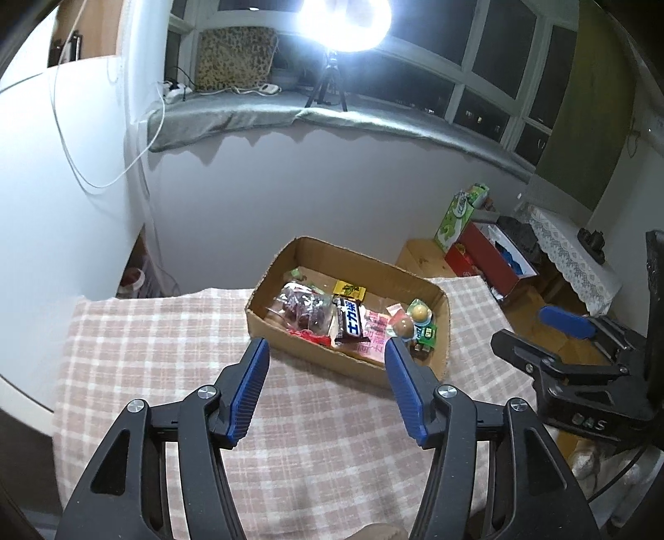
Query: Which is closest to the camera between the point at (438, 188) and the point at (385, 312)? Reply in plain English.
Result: The point at (385, 312) is the nearer one.
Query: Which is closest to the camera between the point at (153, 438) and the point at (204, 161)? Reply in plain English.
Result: The point at (153, 438) is the nearer one.
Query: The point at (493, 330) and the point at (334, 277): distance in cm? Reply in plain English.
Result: Around 32.6 cm, point to point.
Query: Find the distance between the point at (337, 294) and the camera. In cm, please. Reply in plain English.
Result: 39.9 cm or so.
